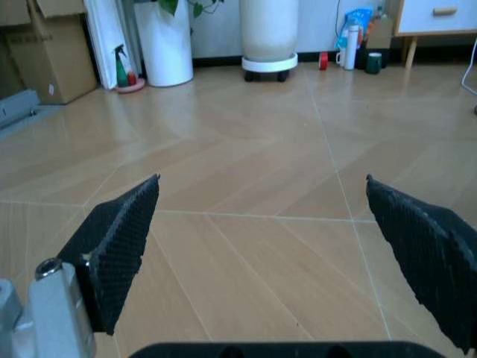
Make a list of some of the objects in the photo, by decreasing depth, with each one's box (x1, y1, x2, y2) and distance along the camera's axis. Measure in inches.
- pink saucer: [115, 78, 145, 93], 70.7 in
- white mug: [335, 48, 346, 67], 69.0 in
- red tape roll: [318, 52, 328, 71], 67.5 in
- green spray bottle: [114, 44, 128, 87], 67.1 in
- blue plastic bag: [335, 7, 373, 48], 66.2 in
- white cylindrical pot: [134, 0, 193, 87], 63.4 in
- white bottle: [344, 25, 359, 70], 63.3 in
- cardboard box: [367, 18, 394, 49], 61.6 in
- dark green cup: [366, 52, 382, 74], 60.4 in
- white cylindrical pot: [240, 0, 299, 62], 57.5 in
- cardboard box: [0, 0, 97, 104], 56.8 in

